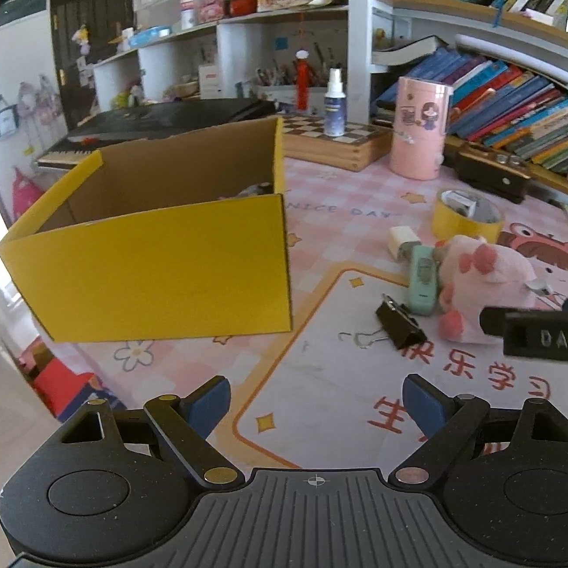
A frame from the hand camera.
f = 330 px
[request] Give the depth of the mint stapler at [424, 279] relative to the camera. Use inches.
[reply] 10.9 inches
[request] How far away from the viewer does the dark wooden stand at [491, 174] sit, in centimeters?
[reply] 45.0 centimeters
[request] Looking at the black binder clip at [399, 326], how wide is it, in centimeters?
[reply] 2.5 centimeters
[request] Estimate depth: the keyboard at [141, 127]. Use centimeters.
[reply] 70.4 centimeters
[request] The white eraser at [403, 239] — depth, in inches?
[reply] 12.4 inches
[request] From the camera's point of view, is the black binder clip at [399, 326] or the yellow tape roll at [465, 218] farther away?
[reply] the yellow tape roll
